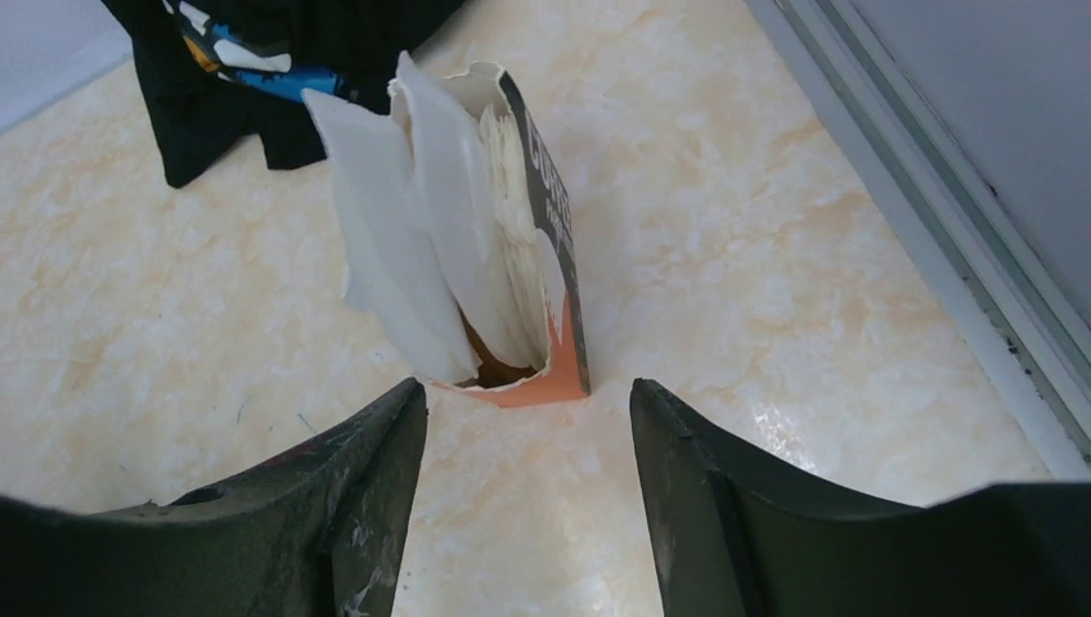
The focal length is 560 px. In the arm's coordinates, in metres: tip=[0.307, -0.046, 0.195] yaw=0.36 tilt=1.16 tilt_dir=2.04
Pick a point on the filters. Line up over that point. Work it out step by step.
Filters: at (399, 244)
Where the gripper would land: (615, 431)
Gap right in the image ≈ -0.042 m
Gap up in the image ≈ 0.046 m
Image right, in the arm's axes = (cos(yaw), sin(yaw)) = (cos(0.36), sin(0.36)) = (0.936, 0.352)
Image up, in the arm's axes = (-sin(yaw), cos(yaw)) = (-0.352, 0.936)
Move = gap right × image right + gap up × image up = -0.042 × (0.936, 0.352) + 0.046 × (-0.352, 0.936) = (-0.056, 0.028) m
Goal = tip + move = (0.307, -0.046) + (-0.056, 0.028) = (0.251, -0.018) m
Distance to move = √((-0.056)² + 0.028²) = 0.063 m
Lined up already (within 0.02 m)? 0.063 ≥ 0.02, so no
